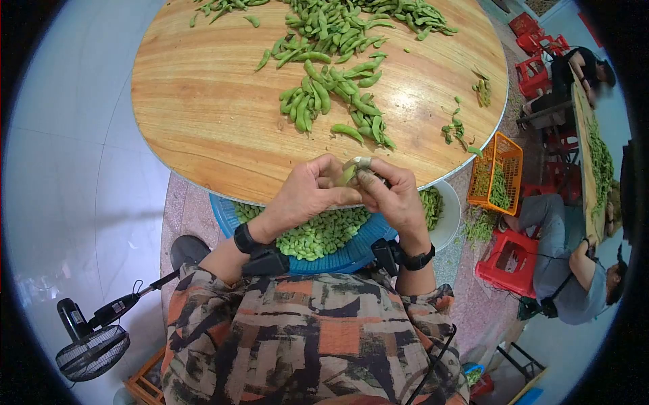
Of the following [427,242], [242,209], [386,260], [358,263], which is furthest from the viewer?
[242,209]

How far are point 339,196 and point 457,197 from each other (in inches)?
27.61

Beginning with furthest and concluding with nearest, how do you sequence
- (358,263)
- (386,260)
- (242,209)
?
1. (242,209)
2. (358,263)
3. (386,260)

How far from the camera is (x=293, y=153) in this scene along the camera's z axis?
33.6cm

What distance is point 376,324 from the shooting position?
23.4 centimetres

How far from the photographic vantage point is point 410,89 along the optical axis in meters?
0.328

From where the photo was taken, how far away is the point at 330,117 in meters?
0.332

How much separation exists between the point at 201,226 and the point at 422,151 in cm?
123.5

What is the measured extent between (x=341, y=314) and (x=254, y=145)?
0.985 ft

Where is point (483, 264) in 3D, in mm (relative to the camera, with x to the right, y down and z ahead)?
(1136, 493, 1059)

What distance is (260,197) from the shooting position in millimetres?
337

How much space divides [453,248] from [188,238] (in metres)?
1.726

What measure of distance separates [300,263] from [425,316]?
265 mm

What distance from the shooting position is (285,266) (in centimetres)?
27.5

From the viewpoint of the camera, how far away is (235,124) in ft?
1.099

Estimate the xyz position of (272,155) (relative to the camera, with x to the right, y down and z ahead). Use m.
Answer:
(-0.082, -0.063, 0.335)

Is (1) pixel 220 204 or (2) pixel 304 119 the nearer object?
(2) pixel 304 119

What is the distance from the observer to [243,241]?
27.3 cm

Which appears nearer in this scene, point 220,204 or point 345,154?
point 345,154

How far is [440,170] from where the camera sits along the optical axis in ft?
1.087

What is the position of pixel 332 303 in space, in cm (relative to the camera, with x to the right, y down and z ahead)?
(1.6, 16.0, 27.3)

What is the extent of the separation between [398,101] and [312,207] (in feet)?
0.818

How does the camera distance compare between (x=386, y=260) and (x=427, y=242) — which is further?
(x=386, y=260)
